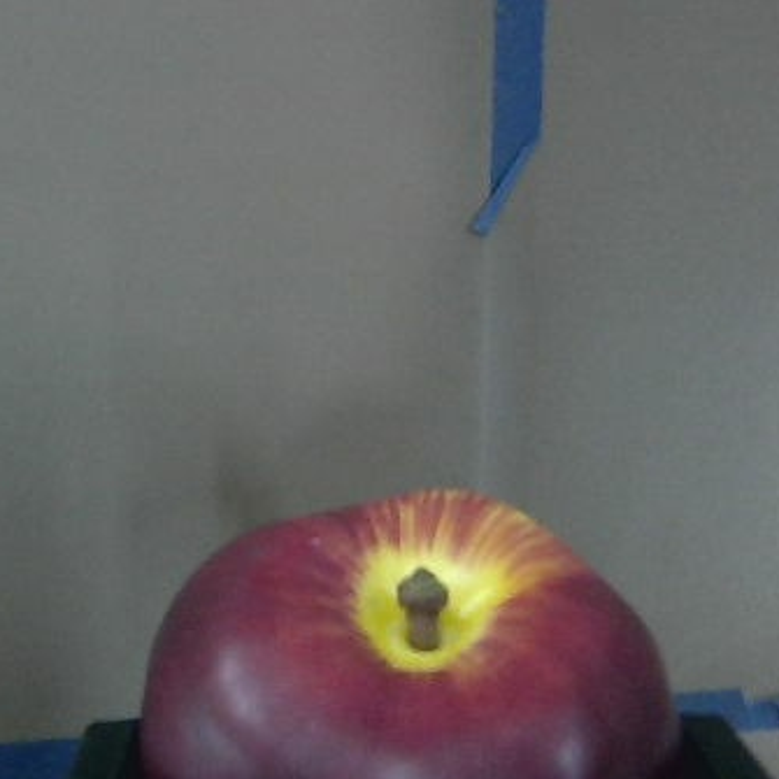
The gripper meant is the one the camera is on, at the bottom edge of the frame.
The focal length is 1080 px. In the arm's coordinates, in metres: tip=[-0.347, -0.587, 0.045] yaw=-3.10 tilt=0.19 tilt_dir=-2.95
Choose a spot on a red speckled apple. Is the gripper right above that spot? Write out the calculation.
Red speckled apple: pixel (408, 712)
Going straight down, the gripper lands at: (401, 760)
Offset right in the picture ~ -0.006 m
Offset up in the picture ~ 0.018 m
Picture right, in the arm's axes = (cos(yaw), sin(yaw)) = (cos(-3.10), sin(-3.10)) = (-0.999, -0.042)
Picture up, in the arm's axes = (-sin(yaw), cos(yaw)) = (0.042, -0.999)
Move = offset right * picture right + offset up * picture up = -0.006 * (-0.999, -0.042) + 0.018 * (0.042, -0.999) = (0.007, -0.018) m
Target = tip + move = (-0.347, -0.587) + (0.007, -0.018) = (-0.340, -0.605) m
Length of the move = sqrt(0.007**2 + (-0.018)**2) = 0.019 m
Lined up (within 0.02 m)? 0.019 < 0.02, so yes
